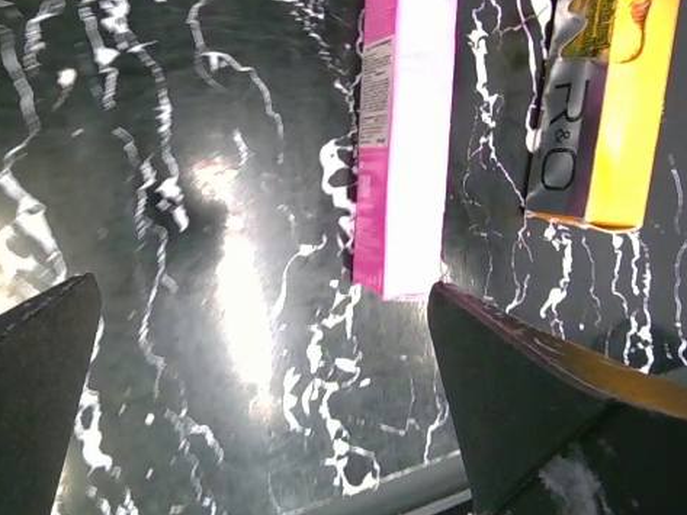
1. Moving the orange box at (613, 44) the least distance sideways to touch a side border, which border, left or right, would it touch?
right
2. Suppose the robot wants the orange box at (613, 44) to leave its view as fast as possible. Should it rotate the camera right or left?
left
